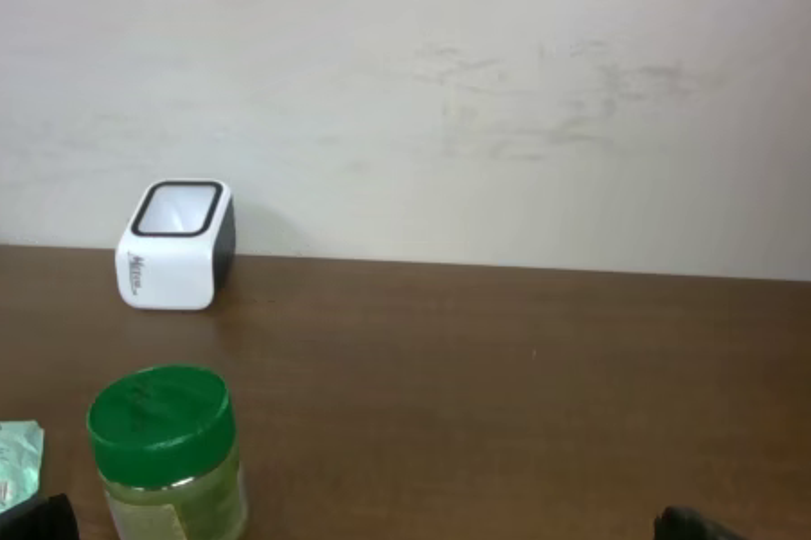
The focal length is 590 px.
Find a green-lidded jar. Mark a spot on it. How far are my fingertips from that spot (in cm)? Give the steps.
Where the fingertips would meet: pixel (347, 536), depth ≈ 9.5 cm
Green-lidded jar: pixel (160, 420), depth ≈ 26.2 cm
Ahead = object depth - fingertip depth = 26.2 - 9.5 = 16.7 cm
Right of the fingertips ≈ -8.4 cm
Down from the fingertips ≈ 0.9 cm
Straight-line distance = √(ahead² + right² + down²) = √(16.7² + (-8.4)² + 0.9²) = 18.7 cm
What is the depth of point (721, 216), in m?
0.567
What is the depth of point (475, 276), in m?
0.599
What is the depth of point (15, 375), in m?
0.453
